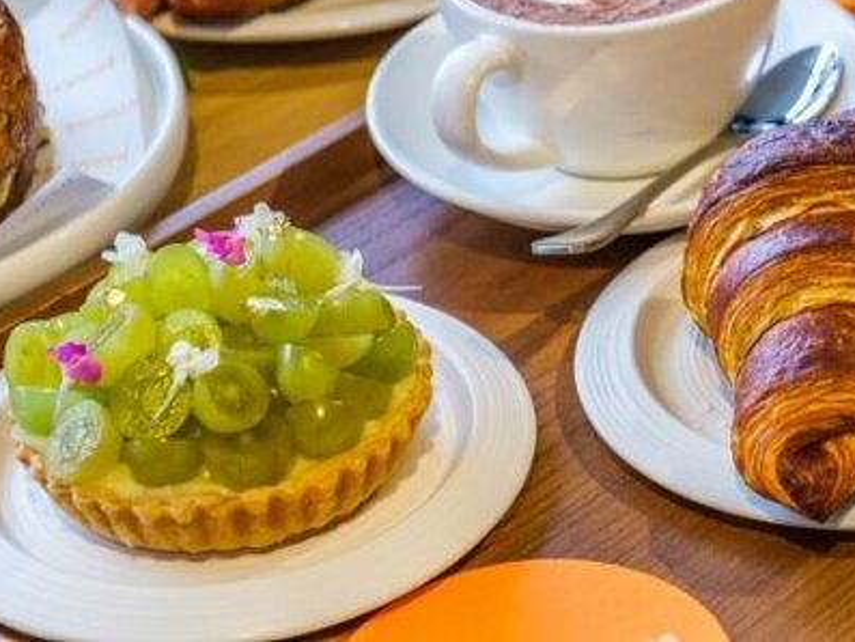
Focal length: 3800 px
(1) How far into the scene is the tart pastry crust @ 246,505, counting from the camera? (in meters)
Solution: 0.985 m
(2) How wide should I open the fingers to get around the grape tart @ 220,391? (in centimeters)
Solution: 10.9 cm
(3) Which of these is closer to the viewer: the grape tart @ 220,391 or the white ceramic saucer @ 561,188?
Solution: the grape tart
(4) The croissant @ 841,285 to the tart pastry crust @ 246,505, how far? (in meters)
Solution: 0.165 m
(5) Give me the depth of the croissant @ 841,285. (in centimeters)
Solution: 100.8 cm
